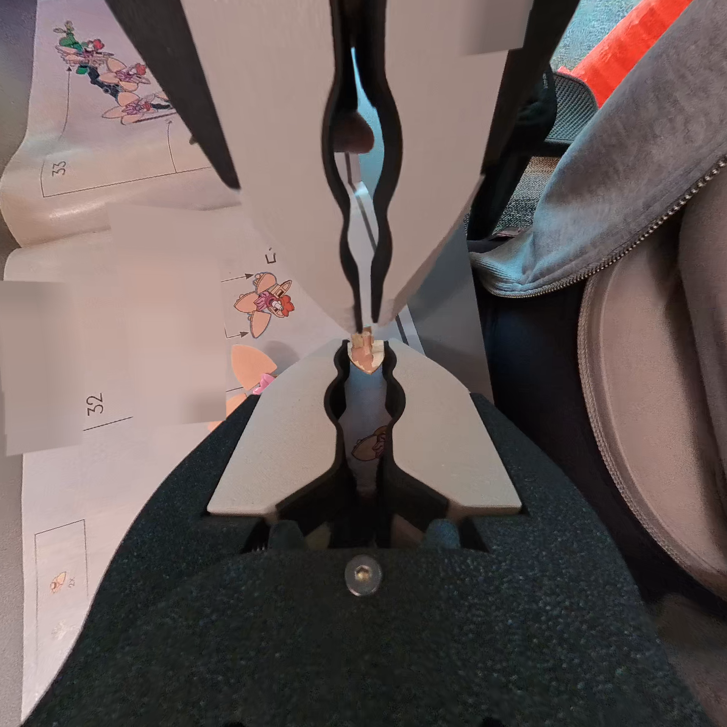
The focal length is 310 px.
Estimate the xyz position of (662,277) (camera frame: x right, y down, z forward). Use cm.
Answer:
(15.1, -4.4, 15.4)

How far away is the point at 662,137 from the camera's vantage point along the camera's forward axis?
0.148 meters

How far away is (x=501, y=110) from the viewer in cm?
6.9

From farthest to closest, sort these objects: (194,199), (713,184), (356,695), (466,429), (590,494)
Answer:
(590,494), (194,199), (713,184), (466,429), (356,695)

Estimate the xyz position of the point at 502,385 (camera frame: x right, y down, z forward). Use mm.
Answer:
(103, 16, 227)

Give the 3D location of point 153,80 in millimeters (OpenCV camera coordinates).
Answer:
(-128, -173, 186)

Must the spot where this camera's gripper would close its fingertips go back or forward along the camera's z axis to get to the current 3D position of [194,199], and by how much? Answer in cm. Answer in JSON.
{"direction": "forward", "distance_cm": 1.9}

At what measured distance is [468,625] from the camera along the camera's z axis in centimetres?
4.4

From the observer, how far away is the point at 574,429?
0.621 ft

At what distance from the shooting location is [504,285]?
244 mm

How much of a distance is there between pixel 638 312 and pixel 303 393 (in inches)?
7.05

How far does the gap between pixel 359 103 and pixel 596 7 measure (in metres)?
2.061

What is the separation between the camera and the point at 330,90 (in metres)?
0.063

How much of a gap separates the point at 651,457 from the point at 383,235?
17.7 centimetres

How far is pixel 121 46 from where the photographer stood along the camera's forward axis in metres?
0.192

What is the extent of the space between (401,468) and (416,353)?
0.052 metres

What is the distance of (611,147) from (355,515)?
234 millimetres

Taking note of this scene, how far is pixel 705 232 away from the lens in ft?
0.397

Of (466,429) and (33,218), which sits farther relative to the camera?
(33,218)

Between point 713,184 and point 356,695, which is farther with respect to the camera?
point 713,184

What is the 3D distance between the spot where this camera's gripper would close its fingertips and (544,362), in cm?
13.5

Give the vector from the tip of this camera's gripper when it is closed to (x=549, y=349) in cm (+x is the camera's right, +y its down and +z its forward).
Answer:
(12.3, -0.1, 5.8)

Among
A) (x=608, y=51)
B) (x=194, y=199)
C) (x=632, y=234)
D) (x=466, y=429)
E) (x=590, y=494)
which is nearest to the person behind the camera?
(x=466, y=429)

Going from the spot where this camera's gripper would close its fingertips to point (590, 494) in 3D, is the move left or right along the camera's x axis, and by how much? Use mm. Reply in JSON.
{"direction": "right", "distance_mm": 143}

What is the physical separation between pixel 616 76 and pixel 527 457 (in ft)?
4.708

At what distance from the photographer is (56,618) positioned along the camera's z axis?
11.2 cm
